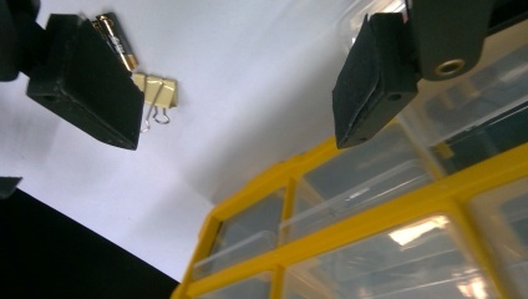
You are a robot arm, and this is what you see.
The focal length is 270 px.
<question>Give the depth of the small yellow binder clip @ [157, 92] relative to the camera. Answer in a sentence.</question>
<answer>The camera sees the small yellow binder clip @ [157, 92] at a depth of 10.1in.</answer>
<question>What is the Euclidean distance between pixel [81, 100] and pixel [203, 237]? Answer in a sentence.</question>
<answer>From pixel [81, 100] to pixel [203, 237] it is 10.6in.</answer>
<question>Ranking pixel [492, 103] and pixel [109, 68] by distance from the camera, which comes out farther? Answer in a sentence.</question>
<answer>Between pixel [492, 103] and pixel [109, 68], the object deeper in the scene is pixel [492, 103].</answer>
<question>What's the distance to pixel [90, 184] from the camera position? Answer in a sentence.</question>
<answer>Pixel [90, 184] appears at a camera distance of 15.1in.</answer>
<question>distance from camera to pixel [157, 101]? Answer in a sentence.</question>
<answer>Pixel [157, 101] lies at roughly 10.1in from the camera.</answer>
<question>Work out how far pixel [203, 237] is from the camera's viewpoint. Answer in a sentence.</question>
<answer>The depth of pixel [203, 237] is 12.3in.</answer>
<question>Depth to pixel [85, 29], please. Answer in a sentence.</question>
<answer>From where the picture was taken, pixel [85, 29] is about 2.8in away.</answer>
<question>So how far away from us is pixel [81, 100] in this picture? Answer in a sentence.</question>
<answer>The depth of pixel [81, 100] is 2.7in.</answer>
